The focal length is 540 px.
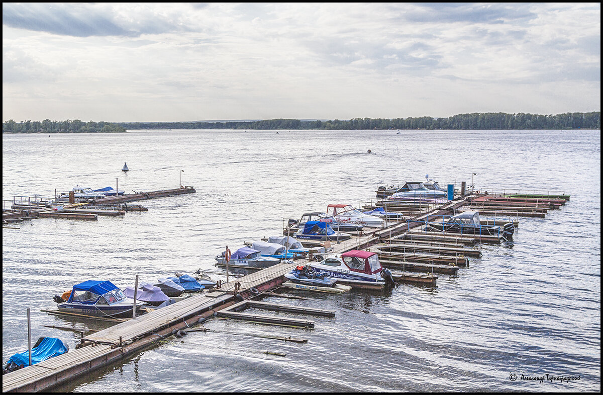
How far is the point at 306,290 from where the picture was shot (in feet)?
104

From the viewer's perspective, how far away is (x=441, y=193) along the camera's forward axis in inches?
2596

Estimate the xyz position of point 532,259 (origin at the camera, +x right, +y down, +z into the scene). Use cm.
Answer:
(1678, 449, 3922)

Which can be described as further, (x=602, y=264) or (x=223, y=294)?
(x=602, y=264)

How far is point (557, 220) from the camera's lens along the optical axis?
55594 millimetres

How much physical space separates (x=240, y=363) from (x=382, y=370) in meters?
5.62

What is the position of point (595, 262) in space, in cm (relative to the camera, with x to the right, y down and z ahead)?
(2099, 462, 3850)

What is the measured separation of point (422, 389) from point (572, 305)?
1389cm

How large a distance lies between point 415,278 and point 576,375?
1255 cm

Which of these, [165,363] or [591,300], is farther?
[591,300]

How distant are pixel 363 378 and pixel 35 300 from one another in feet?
63.1

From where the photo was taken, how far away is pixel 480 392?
19.8 meters

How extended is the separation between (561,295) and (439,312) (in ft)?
26.8

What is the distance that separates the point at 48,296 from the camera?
30.2 meters

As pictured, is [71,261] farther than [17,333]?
Yes

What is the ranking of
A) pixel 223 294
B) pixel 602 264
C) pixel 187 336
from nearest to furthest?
pixel 187 336 < pixel 223 294 < pixel 602 264

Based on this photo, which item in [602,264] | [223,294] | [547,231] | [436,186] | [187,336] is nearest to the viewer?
[187,336]

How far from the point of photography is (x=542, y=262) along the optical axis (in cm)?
3822

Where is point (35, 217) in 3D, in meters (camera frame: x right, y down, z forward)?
(-28.69, 2.17, 58.19)

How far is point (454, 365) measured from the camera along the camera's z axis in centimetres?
2188

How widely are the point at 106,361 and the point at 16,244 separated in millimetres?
29019

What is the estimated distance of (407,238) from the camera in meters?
45.0

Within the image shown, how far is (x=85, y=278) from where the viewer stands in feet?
111
